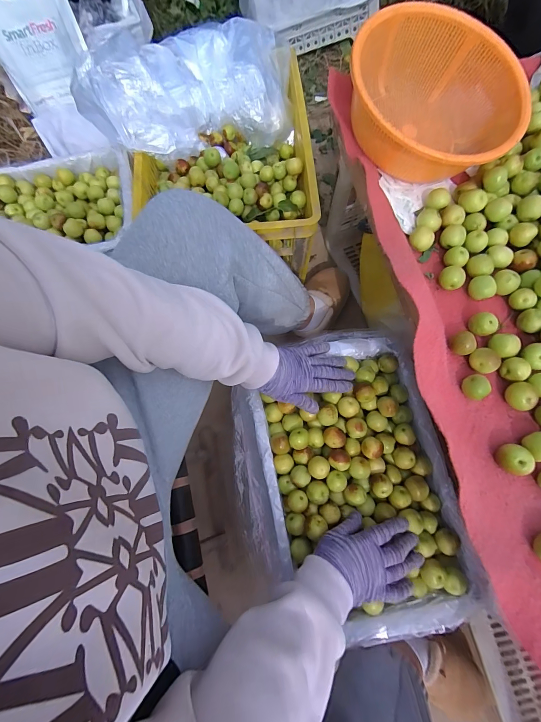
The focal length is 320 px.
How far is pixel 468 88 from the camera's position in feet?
1.723

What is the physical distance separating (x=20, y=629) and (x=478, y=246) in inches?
23.68

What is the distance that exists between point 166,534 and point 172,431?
121 millimetres

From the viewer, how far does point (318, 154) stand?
102.8 centimetres

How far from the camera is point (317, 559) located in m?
0.416

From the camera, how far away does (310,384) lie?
519mm

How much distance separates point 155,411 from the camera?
401 mm

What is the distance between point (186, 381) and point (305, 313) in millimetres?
311

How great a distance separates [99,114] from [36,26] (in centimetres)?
57.5

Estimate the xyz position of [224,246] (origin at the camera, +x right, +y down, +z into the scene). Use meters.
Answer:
(-0.065, -0.159, 0.433)

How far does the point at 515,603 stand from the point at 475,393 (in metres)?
0.217

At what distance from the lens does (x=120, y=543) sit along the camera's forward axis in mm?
210

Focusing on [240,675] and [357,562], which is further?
[357,562]

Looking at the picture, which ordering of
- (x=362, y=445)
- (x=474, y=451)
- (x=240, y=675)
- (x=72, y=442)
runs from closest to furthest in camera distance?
(x=72, y=442), (x=240, y=675), (x=474, y=451), (x=362, y=445)

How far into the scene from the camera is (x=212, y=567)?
2.100 feet

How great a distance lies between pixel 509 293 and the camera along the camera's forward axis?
1.463 feet

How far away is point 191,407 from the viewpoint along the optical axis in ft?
1.473

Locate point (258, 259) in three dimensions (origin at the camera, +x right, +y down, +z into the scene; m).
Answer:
(-0.019, -0.160, 0.490)

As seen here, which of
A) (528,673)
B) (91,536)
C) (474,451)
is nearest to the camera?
(91,536)

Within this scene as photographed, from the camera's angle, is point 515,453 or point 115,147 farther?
point 115,147

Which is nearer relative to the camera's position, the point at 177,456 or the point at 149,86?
the point at 177,456

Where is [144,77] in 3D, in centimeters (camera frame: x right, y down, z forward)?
(-25.2, -56.5, 60.9)

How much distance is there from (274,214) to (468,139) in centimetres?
36.1
